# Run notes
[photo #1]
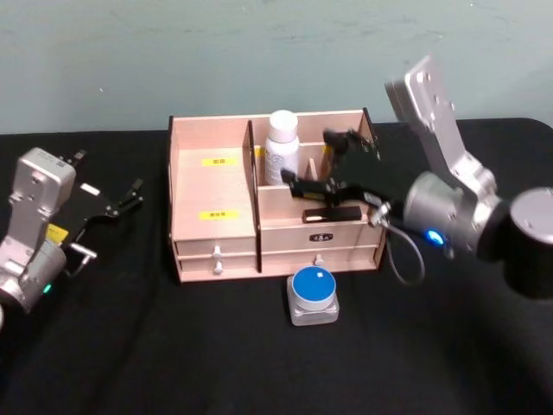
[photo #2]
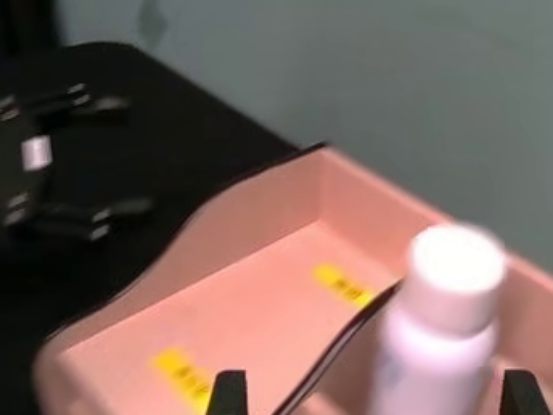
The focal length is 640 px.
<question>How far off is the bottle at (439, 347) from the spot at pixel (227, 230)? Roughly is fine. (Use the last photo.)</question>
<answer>~17 cm</answer>
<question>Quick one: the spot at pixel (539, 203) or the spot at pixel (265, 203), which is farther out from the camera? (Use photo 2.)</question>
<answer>the spot at pixel (539, 203)</answer>
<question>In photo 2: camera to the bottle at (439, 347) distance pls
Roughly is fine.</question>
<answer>~22 cm</answer>
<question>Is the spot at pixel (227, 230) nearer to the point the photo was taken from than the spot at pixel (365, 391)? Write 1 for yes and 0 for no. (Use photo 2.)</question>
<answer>0</answer>
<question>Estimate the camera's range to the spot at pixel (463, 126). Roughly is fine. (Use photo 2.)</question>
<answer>~50 cm</answer>
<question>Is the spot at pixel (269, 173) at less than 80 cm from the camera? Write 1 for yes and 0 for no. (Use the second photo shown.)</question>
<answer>1</answer>
